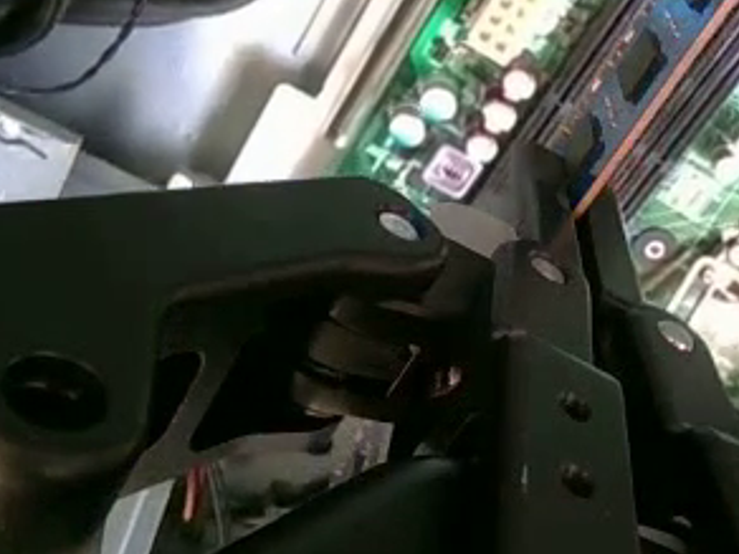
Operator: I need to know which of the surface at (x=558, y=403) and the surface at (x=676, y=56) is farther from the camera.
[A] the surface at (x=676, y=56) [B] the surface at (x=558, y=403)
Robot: [A]
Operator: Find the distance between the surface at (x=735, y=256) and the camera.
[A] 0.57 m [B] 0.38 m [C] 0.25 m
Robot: [C]
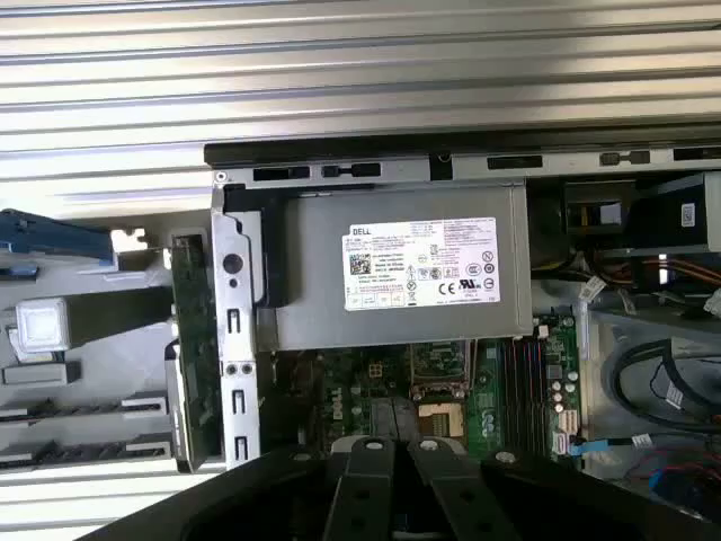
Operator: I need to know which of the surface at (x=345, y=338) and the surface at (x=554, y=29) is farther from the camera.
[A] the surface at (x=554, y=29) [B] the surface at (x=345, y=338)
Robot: [A]
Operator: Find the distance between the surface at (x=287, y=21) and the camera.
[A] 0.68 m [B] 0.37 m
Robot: [B]
